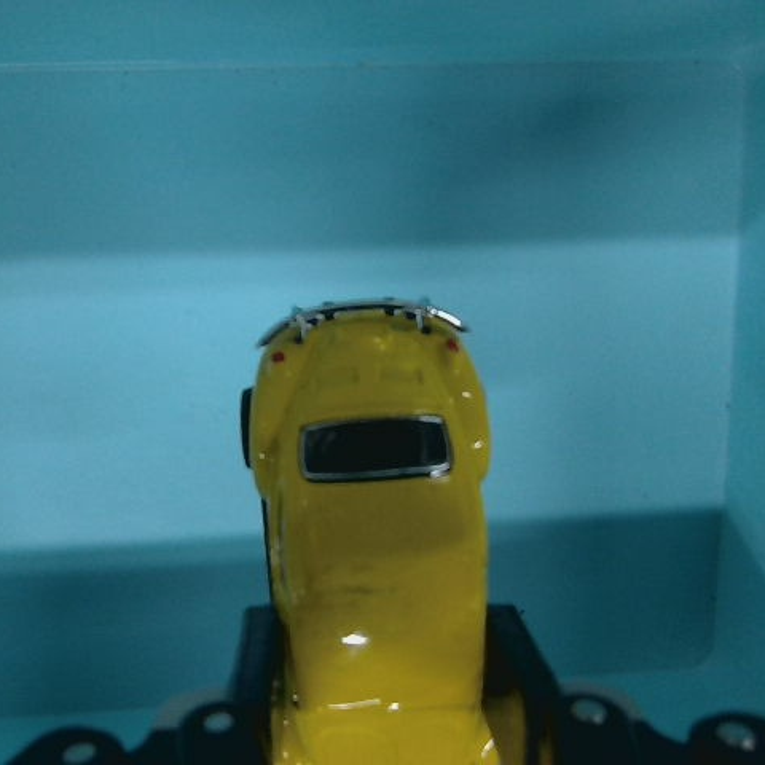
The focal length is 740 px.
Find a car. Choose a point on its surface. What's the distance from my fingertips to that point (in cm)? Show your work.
Where the fingertips would meet: at (379, 649), depth ~ 16.0 cm
Car: at (365, 431), depth ~ 13.9 cm
Ahead = object depth - fingertip depth = 13.9 - 16.0 = -2.1 cm
Right of the fingertips ~ -0.4 cm
Down from the fingertips ~ -4.9 cm
Distance = sqrt(ahead**2 + right**2 + down**2) = sqrt((-2.1)**2 + (-0.4)**2 + (-4.9)**2) = 5.3 cm
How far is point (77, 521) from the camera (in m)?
0.261
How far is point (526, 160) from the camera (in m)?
0.249
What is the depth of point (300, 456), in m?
0.139
